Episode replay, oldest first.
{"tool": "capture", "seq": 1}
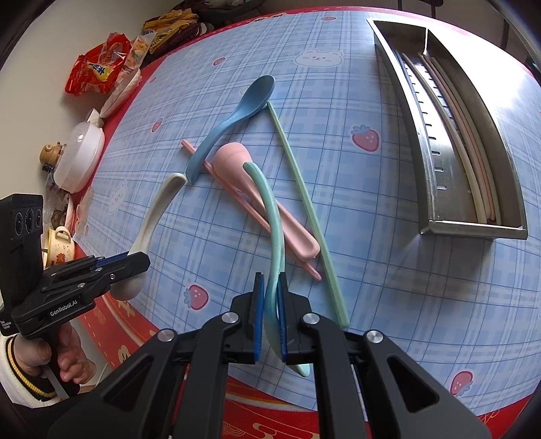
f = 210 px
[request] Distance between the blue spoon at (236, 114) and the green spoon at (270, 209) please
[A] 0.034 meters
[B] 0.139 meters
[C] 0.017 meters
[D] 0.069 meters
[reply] [B] 0.139 meters
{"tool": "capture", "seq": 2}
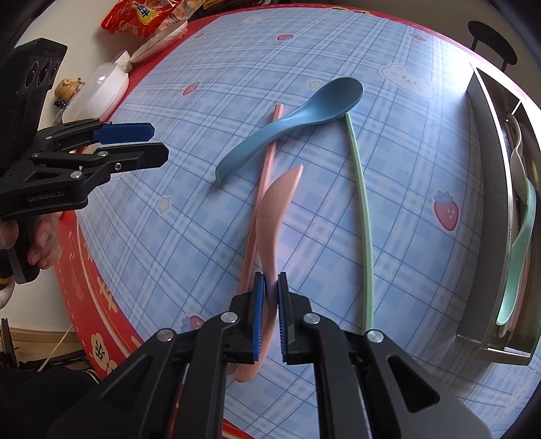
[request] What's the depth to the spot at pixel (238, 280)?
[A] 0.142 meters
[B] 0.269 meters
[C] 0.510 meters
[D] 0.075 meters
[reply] [A] 0.142 meters
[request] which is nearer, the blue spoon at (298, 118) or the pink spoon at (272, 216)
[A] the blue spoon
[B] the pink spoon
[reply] [B] the pink spoon
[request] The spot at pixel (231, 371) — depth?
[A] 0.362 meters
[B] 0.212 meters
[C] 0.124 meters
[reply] [C] 0.124 meters
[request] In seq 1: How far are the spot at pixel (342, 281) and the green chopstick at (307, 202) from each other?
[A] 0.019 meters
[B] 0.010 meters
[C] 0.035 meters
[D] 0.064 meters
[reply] [D] 0.064 meters
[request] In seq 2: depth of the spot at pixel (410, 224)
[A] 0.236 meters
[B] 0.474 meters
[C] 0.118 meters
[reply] [C] 0.118 meters
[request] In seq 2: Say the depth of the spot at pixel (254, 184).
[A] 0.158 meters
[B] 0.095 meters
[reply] [A] 0.158 meters
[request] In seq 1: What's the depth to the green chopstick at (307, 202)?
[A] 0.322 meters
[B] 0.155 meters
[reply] [B] 0.155 meters
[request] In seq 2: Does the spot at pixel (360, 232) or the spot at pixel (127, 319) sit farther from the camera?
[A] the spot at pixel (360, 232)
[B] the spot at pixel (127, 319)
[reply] [B] the spot at pixel (127, 319)
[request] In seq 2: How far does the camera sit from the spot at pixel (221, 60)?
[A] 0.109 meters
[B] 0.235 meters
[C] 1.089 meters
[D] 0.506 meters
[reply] [B] 0.235 meters
